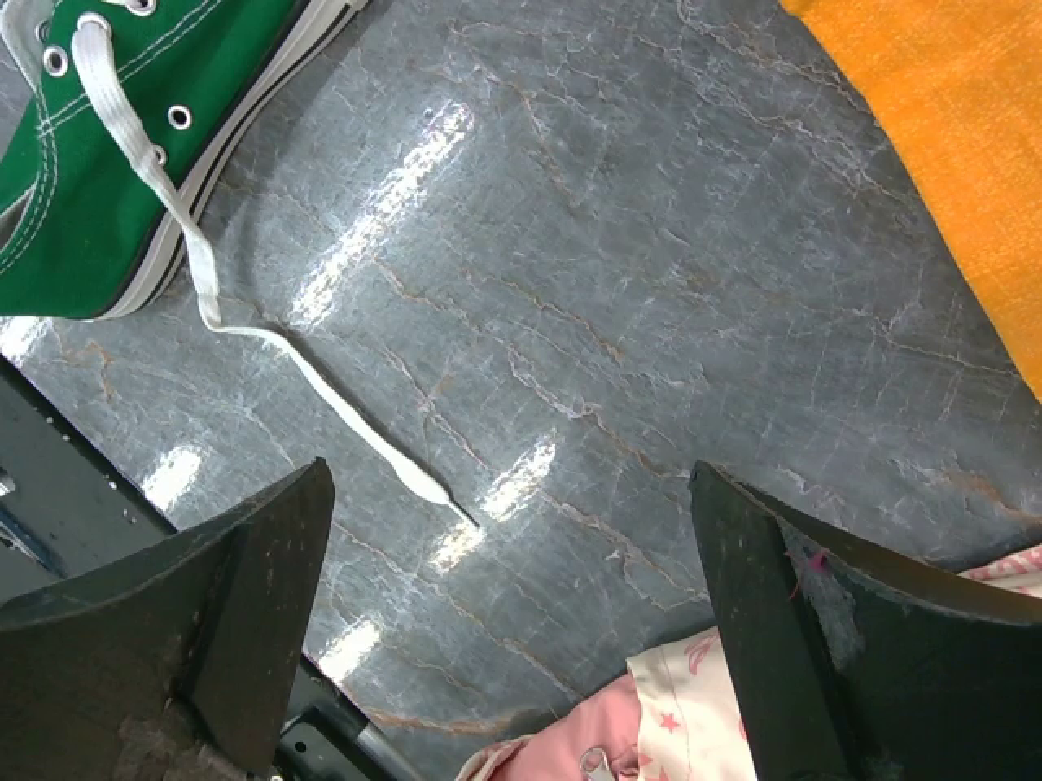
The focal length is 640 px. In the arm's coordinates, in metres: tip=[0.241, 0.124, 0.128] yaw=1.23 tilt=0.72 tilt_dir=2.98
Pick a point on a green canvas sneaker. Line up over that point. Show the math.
Green canvas sneaker: at (153, 85)
Where the gripper would land: (556, 398)
Gap right in the image ≈ -0.134 m
Gap up in the image ≈ 0.115 m
Image right, in the arm's axes = (cos(yaw), sin(yaw)) = (cos(1.23), sin(1.23)) = (0.334, 0.942)
Image up, in the arm's axes = (-sin(yaw), cos(yaw)) = (-0.942, 0.334)
Move = gap right × image right + gap up × image up = -0.134 × (0.334, 0.942) + 0.115 × (-0.942, 0.334) = (-0.153, -0.088) m
New position = tip + move = (0.241, 0.124) + (-0.153, -0.088) = (0.088, 0.036) m
Length of the move = √((-0.153)² + (-0.088)²) = 0.177 m
Lined up to begin with (within 0.02 m)? 0.177 ≥ 0.02, so no
